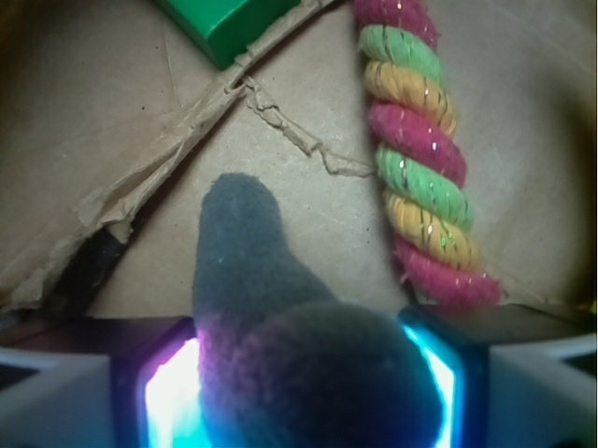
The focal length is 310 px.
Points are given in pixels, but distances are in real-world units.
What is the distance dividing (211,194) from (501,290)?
0.08 m

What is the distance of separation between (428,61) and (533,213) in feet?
0.15

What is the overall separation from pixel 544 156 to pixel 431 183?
35 mm

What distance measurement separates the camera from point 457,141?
78 mm

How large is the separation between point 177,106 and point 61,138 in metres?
0.04

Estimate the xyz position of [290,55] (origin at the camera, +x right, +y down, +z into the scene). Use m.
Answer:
(0.002, -0.048, 0.083)

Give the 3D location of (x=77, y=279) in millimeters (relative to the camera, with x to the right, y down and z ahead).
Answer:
(-54, 13, 78)

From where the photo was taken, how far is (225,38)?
0.243ft

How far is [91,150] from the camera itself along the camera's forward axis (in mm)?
87

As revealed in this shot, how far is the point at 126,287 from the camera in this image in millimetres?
85

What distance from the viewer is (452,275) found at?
0.233 ft

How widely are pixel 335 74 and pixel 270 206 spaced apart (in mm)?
40

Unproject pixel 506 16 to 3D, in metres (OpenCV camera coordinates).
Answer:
(0.061, -0.058, 0.076)

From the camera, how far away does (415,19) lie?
70 mm

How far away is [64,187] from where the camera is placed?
0.285 feet

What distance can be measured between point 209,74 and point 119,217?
4.6 centimetres

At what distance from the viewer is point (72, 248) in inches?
2.60

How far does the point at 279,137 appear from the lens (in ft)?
0.27
